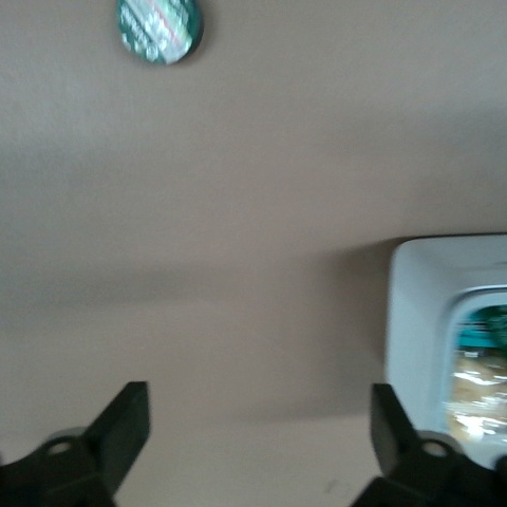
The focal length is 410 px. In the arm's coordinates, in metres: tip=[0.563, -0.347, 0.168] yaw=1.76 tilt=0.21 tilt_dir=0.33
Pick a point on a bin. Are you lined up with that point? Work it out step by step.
Bin: pixel (425, 318)
Where the gripper would land: (265, 273)
Error right in the picture ≈ 0.100 m
Error up in the picture ≈ -0.004 m
Picture right, in the arm's axes = (cos(yaw), sin(yaw)) = (cos(1.76), sin(1.76)) = (-0.188, 0.982)
Picture up, in the arm's axes = (-sin(yaw), cos(yaw)) = (-0.982, -0.188)
Move = error right × picture right + error up × picture up = 0.100 × (-0.188, 0.982) + (-0.004) × (-0.982, -0.188) = (-0.015, 0.099) m
New position = tip + move = (0.563, -0.347) + (-0.015, 0.099) = (0.548, -0.248) m
Length of the move = √((-0.015)² + 0.099²) = 0.100 m
Lined up (within 0.02 m)? 0.100 ≥ 0.02, so no
